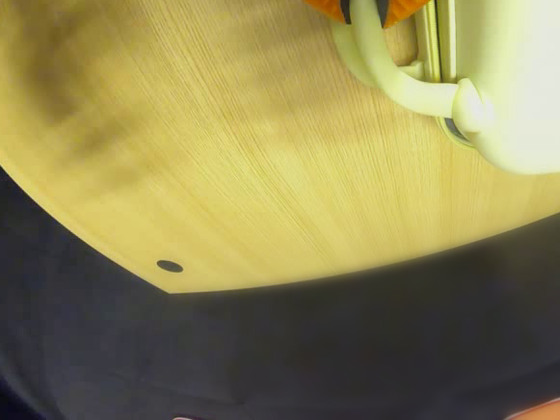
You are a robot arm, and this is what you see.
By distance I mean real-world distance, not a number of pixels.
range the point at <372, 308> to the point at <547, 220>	15.6 in
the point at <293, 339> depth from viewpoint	18.6 in
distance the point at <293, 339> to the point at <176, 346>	8.8 in
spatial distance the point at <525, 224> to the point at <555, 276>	5.7 in
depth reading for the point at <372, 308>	19.6 in
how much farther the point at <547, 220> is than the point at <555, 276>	3.0 in
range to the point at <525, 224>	18.1 in
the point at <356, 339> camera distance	18.1 in
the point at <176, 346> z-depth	20.0 in
